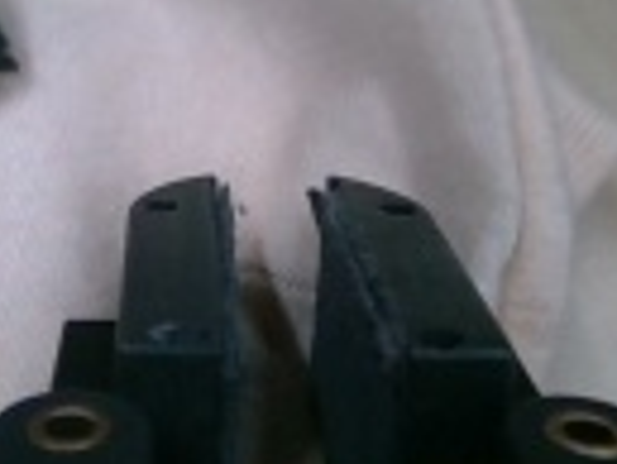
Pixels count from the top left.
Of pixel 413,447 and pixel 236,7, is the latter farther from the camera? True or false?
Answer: true
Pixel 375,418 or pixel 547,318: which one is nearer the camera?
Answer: pixel 375,418
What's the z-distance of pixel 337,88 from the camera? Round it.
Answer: 10cm
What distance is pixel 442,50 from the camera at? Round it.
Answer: 10cm
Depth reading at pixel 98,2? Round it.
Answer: 11cm
